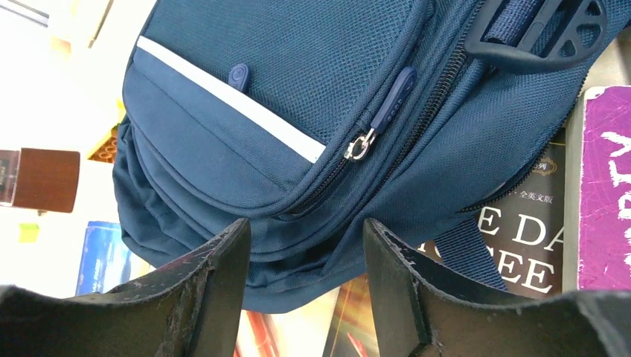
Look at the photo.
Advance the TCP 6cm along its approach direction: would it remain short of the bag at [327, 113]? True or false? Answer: False
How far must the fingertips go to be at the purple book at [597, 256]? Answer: 11.0cm
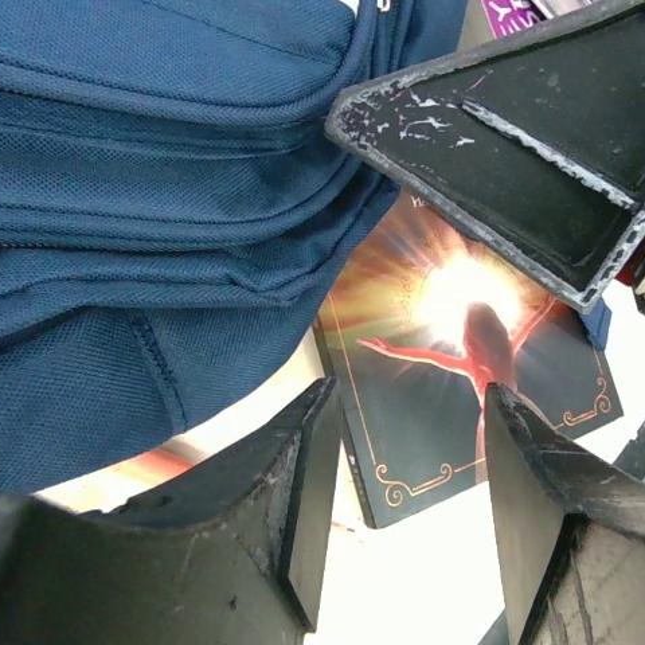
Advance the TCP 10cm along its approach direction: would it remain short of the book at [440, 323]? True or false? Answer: False
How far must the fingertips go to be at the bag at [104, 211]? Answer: 8.4cm
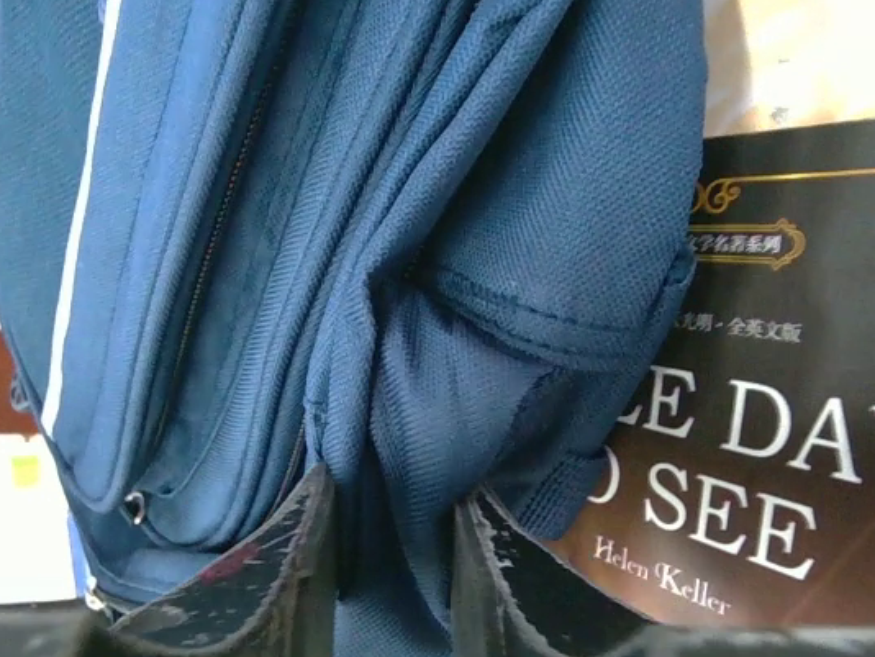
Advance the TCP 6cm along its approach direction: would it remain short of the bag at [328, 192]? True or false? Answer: False
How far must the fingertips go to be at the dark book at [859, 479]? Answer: 8.3cm
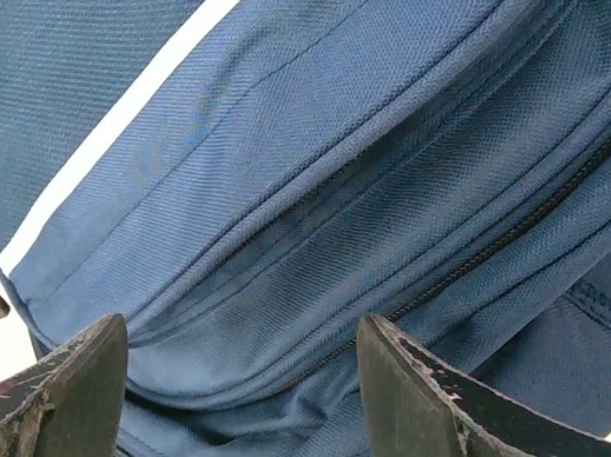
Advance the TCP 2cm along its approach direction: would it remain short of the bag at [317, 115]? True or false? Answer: True
